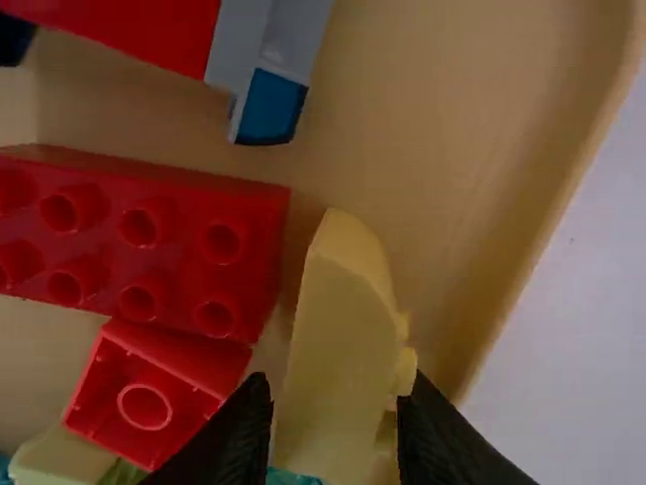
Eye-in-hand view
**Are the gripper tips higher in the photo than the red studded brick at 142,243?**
No.

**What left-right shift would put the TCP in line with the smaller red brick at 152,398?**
About 4.3 cm to the left.

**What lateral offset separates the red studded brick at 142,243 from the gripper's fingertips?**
I'd say 3.8 cm to the left.

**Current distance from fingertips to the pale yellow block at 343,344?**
2.8 cm from the fingertips.

